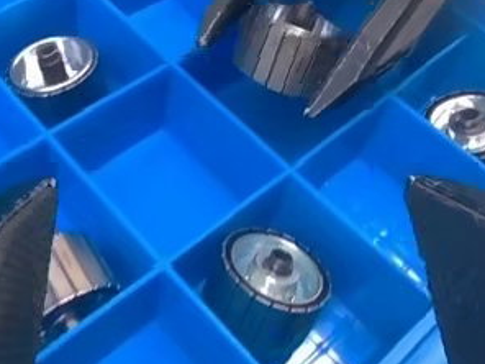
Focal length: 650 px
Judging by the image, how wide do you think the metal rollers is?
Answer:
Somewhere near 3.2 cm.
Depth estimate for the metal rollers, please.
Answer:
That's 24.4 cm.
